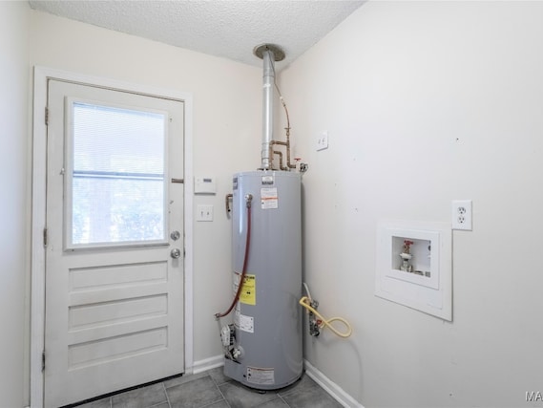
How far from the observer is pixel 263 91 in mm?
2186

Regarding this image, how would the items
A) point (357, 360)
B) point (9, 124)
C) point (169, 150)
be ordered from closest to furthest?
1. point (9, 124)
2. point (357, 360)
3. point (169, 150)

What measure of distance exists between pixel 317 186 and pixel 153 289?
1380mm

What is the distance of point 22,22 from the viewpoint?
5.24 ft

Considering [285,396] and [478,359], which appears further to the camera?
[285,396]

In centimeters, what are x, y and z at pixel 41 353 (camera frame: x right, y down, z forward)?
(-138, 90, 171)

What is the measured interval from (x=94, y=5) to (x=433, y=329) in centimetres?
256

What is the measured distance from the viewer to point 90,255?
183 centimetres

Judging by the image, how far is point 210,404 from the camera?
1.75m

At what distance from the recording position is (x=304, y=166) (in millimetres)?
2089

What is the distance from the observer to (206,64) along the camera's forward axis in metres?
2.20

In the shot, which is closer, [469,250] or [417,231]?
[469,250]

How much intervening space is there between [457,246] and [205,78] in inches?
80.5

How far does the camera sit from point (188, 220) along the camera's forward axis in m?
2.09

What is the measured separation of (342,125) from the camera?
69.5 inches

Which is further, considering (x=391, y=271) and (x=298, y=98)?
(x=298, y=98)

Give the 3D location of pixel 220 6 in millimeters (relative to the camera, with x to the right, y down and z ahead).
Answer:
(-300, -1185, 1665)

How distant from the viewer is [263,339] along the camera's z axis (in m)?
1.85

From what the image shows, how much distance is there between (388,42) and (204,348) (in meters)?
2.39

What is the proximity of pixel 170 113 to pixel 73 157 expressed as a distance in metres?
0.68

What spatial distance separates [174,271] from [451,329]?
1738mm

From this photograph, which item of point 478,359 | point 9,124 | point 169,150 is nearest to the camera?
point 478,359

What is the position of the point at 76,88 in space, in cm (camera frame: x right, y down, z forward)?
(-124, -74, 181)
